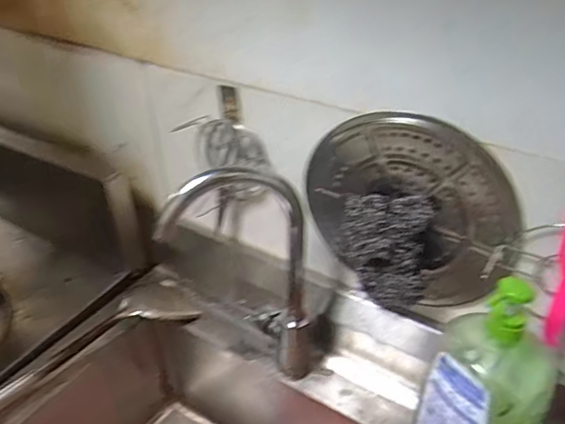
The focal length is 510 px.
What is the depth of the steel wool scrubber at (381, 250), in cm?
62.5
